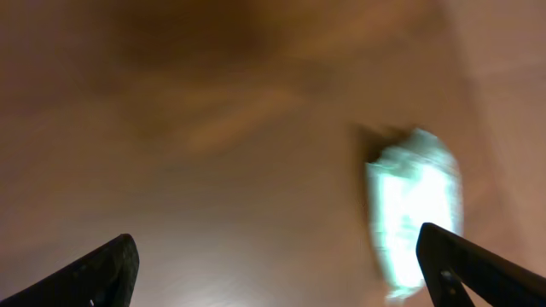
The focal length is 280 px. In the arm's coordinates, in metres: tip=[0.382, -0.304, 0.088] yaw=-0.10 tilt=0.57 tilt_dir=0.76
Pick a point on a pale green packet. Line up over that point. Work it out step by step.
Pale green packet: pixel (414, 182)
Where the gripper would land: (216, 204)
Offset right in the image ≈ 0.162 m
Offset up in the image ≈ 0.010 m
Image right, in the arm's axes = (cos(yaw), sin(yaw)) = (cos(-0.10), sin(-0.10)) = (0.995, -0.100)
Image up, in the arm's axes = (-sin(yaw), cos(yaw)) = (0.100, 0.995)
Move = offset right × image right + offset up × image up = 0.162 × (0.995, -0.100) + 0.010 × (0.100, 0.995) = (0.162, -0.006) m
New position = tip + move = (0.382, -0.304) + (0.162, -0.006) = (0.544, -0.310) m
Length of the move = √(0.162² + (-0.006)²) = 0.162 m
Lined up before the move (within 0.02 m)? 0.162 ≥ 0.02, so no
